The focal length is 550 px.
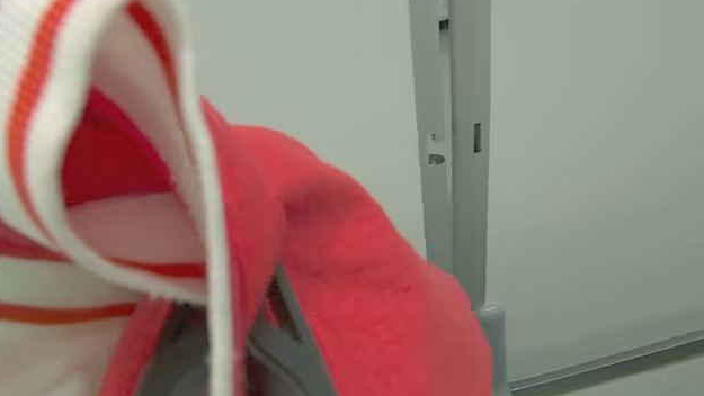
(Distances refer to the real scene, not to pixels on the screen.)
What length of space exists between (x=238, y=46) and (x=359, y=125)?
15.2 cm

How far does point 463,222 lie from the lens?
694mm

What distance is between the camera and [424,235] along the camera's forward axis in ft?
2.206

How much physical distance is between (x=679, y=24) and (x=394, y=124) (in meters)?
0.312

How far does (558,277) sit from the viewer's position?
0.773 m

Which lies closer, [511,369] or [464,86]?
[464,86]

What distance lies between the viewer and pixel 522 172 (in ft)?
2.250

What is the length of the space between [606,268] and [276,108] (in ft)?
1.609

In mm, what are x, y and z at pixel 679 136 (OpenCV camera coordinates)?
(366, -68, 728)

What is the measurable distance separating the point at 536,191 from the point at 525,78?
0.459 feet

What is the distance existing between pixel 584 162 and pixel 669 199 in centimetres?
14.2

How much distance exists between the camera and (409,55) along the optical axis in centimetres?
58.2

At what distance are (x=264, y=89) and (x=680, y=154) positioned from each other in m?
0.504

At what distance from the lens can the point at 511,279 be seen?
753 millimetres

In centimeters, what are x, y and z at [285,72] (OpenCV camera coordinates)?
(-6.5, -12.3, 54.6)

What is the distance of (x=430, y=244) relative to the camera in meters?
0.688

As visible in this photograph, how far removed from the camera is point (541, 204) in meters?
0.714

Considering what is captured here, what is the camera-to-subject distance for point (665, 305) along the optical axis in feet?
2.797

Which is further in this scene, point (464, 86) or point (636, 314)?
point (636, 314)

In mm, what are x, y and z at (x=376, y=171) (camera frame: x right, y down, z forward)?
(24, -29, 624)
